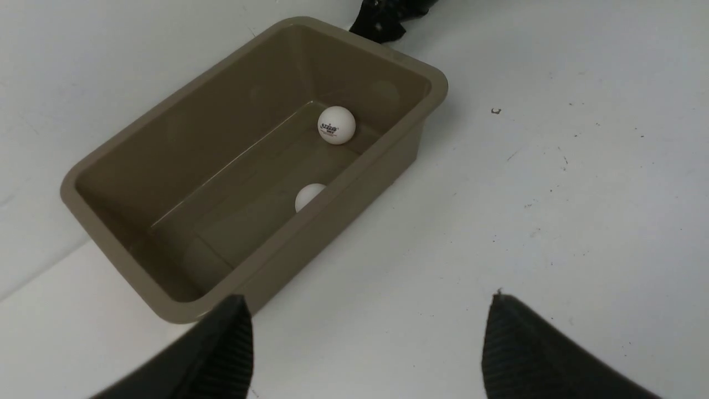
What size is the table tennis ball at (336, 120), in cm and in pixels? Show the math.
Actual span ≈ 3.9 cm
Edge pixels: (336, 106), (336, 144)
Span in pixels = 144 − 106 = 38 px
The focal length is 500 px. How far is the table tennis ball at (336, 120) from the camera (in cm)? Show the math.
Depth = focal length × actual span / span in pixels = 500 × 3.9 / 38 = 51.3 cm
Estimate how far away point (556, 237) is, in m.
0.44
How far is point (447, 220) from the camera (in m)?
0.47
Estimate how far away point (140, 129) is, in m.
0.45
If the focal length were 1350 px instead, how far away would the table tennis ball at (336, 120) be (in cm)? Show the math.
Depth = focal length × actual span / span in pixels = 1350 × 3.9 / 38 = 138.6 cm
